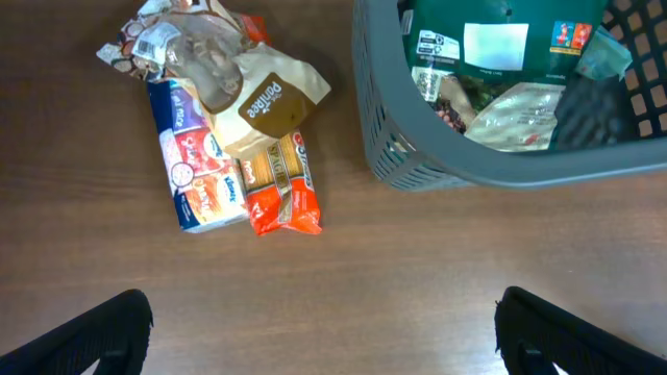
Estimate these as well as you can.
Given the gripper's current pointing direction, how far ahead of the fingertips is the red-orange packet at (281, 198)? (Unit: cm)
roughly 26.9 cm
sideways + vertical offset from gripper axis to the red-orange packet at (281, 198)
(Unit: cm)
left: 6.0 cm, down: 10.7 cm
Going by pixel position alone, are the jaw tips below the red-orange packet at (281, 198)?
yes
